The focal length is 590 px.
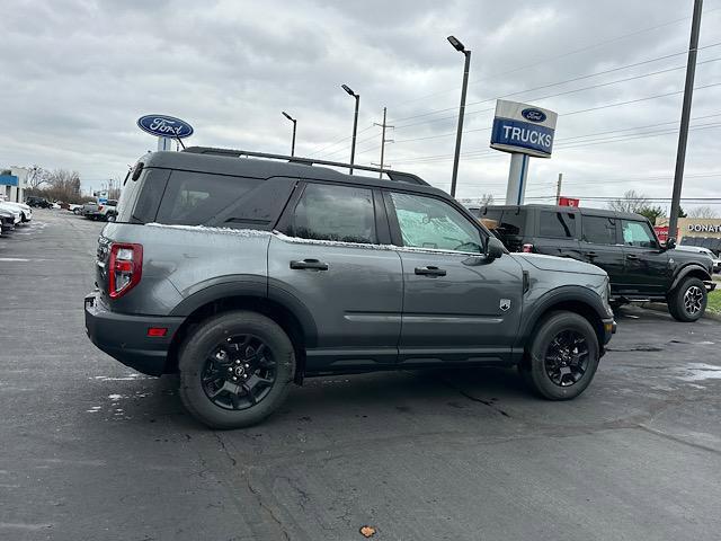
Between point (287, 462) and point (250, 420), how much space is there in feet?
2.01

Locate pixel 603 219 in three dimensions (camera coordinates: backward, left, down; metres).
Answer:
(-10.57, -4.38, -0.92)

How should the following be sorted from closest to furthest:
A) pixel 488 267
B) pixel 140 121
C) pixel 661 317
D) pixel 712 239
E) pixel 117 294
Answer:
pixel 117 294, pixel 488 267, pixel 661 317, pixel 140 121, pixel 712 239

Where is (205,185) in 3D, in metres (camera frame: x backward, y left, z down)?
(-4.29, 1.13, -0.62)

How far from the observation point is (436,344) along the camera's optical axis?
192 inches

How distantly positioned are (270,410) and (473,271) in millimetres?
2029

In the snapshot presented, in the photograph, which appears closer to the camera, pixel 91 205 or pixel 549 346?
pixel 549 346

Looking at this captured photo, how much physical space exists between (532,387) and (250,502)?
124 inches

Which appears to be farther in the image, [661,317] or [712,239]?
[712,239]

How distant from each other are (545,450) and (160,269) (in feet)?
9.96

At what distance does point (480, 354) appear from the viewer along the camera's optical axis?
5.12 m

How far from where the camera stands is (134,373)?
5641mm

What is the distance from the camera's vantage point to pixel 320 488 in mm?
3490

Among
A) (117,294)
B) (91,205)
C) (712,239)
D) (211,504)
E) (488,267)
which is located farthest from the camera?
(91,205)

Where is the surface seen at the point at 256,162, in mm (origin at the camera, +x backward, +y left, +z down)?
(-4488, 797, -823)

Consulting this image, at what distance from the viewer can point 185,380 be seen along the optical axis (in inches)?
161

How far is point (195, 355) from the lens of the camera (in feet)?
13.4

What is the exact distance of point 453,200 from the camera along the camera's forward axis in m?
5.20

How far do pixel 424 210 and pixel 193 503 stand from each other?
2947mm

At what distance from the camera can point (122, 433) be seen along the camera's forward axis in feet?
13.7

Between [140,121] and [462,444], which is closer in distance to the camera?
[462,444]

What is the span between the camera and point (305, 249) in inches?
173

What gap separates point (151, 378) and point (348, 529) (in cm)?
314
